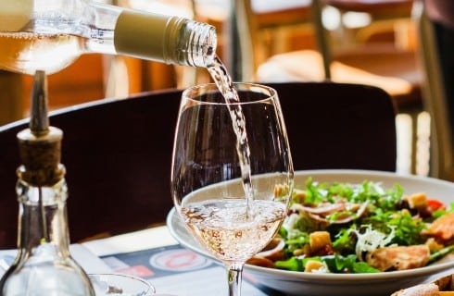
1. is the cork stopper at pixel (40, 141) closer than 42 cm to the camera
No
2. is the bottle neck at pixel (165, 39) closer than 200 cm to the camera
Yes
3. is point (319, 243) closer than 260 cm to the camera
Yes
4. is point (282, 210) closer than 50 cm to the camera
No
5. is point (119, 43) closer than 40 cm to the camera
No
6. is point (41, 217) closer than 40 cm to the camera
No
